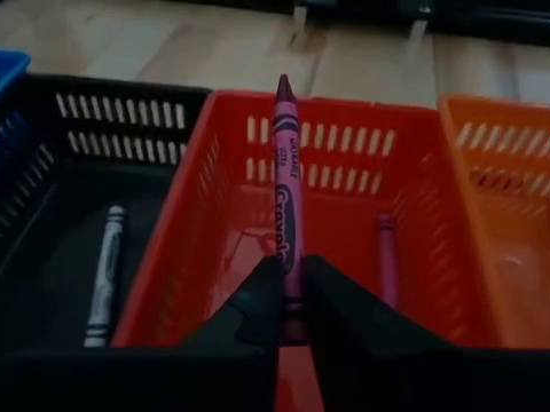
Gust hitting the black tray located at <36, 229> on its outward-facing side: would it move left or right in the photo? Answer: right
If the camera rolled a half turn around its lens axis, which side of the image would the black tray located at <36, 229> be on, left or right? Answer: right
